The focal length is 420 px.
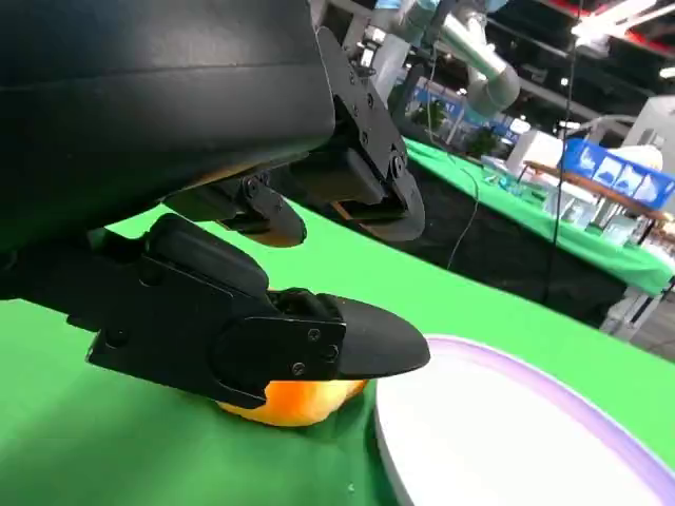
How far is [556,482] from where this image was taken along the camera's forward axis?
0.228m

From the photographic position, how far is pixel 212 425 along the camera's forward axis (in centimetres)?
17.9

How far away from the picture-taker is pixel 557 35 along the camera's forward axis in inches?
204.37

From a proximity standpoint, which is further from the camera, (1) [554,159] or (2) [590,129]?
(2) [590,129]

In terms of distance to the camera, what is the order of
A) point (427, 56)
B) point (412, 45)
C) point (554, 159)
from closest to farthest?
point (427, 56)
point (412, 45)
point (554, 159)

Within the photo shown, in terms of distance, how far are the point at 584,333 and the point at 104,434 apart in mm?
545

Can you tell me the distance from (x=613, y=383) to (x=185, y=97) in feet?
1.582

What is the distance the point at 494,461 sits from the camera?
224mm

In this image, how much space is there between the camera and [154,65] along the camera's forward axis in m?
0.058

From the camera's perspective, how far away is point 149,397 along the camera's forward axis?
0.179m

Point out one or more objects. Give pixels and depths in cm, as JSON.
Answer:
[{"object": "bread", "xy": [290, 403], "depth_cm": 18.0}]

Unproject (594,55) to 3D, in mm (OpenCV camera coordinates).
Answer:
(3170, -2531, 5187)

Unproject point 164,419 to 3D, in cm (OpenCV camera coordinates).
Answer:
(-7.5, 6.9, 17.2)

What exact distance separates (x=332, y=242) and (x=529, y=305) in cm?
28.2

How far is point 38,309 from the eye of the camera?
0.199 meters

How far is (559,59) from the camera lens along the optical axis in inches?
204.32

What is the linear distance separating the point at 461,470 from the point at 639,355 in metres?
0.464

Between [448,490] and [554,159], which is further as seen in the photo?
[554,159]
